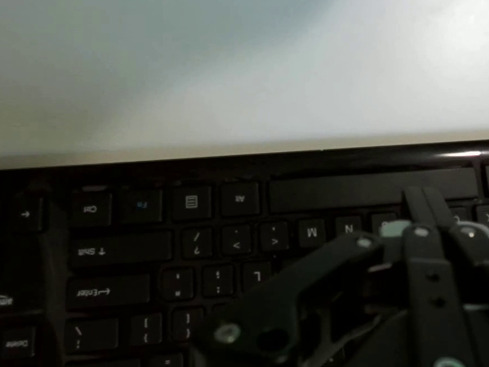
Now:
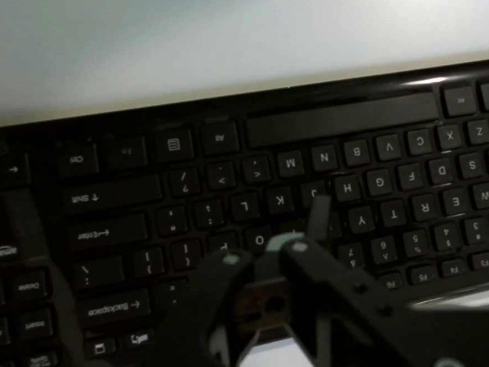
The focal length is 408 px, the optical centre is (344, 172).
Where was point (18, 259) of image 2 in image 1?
[12, 311]
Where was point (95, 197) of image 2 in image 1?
[102, 252]
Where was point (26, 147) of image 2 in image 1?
[41, 193]
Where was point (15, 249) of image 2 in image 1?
[11, 300]
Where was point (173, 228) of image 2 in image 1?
[177, 293]
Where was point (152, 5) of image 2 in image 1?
[190, 57]
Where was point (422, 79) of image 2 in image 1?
[461, 152]
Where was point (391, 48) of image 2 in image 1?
[430, 117]
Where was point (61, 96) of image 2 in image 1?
[87, 142]
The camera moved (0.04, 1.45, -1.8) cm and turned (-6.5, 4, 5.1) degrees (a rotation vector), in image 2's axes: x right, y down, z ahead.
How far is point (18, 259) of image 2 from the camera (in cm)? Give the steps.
Same point in image 1: (12, 311)
Lens distortion: small
Corrected for the turn = (12, 311) rotated by (6.5, -4, -5.1) degrees = (-12, 298)
Shift in y = 298 - 259 = 39 px
Pixels from centre = 298 - 172 = 126 px
Depth = (focal length * move down - pixels from centre * move ahead) / shift = (408 * 1.45 - 126 * (-1.8)) / 39 = (591.6 - (-226.8)) / 39 = 818.4 / 39 = 21.0 cm
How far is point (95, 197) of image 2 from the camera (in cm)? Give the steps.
Same point in image 1: (102, 252)
Lens distortion: small
Corrected for the turn = (102, 252) rotated by (6.5, -4, -5.1) degrees = (73, 230)
Shift in y = 230 - 197 = 33 px
Pixels from centre = 230 - 172 = 58 px
Depth = (focal length * move down - pixels from centre * move ahead) / shift = (408 * 1.45 - 58 * (-1.8)) / 33 = (591.6 - (-104.4)) / 33 = 696 / 33 = 21.1 cm
